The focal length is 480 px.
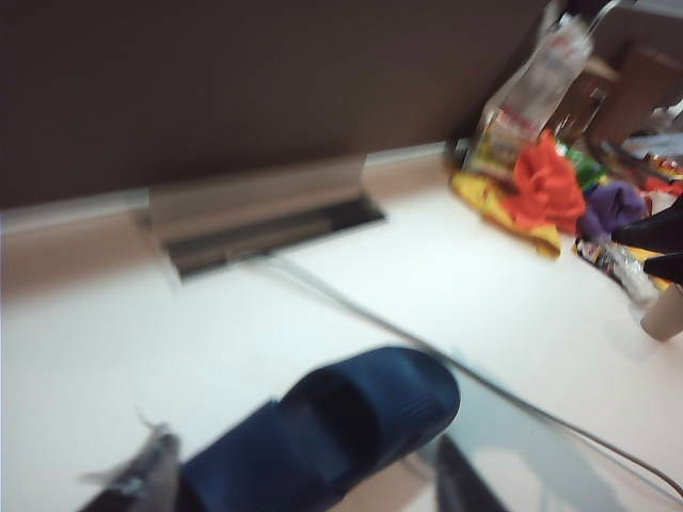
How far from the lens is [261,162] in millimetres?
730

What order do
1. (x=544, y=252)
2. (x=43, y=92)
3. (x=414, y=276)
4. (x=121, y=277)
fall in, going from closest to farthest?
1. (x=43, y=92)
2. (x=121, y=277)
3. (x=414, y=276)
4. (x=544, y=252)

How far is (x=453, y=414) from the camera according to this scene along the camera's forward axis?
50.6 cm

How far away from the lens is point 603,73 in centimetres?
100.6

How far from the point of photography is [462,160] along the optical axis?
105.4 centimetres

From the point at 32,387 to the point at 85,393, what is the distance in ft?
0.153

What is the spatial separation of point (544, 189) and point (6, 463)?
2.963 feet

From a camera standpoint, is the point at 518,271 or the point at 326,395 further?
the point at 518,271

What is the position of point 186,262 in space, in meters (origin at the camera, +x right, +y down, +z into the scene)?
(-0.211, 0.007, 0.622)

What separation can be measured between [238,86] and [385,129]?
0.330 meters

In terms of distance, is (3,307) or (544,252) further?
(544,252)

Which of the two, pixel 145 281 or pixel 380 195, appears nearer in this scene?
pixel 145 281

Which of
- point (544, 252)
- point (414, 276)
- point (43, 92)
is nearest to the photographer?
point (43, 92)

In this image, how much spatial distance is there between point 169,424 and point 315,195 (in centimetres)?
43.6

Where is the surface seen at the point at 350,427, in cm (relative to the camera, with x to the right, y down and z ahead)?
(0.0, 16.4, 46.9)

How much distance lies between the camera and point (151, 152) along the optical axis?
598 mm

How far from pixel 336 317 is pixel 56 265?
337 millimetres

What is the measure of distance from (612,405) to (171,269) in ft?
2.064

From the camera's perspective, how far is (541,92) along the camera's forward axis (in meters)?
0.933

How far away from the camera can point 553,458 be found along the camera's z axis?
1.951 feet

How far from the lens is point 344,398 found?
49.0 centimetres

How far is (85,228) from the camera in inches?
23.90

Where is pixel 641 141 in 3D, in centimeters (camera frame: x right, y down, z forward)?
(80.4, -32.1, 134.4)
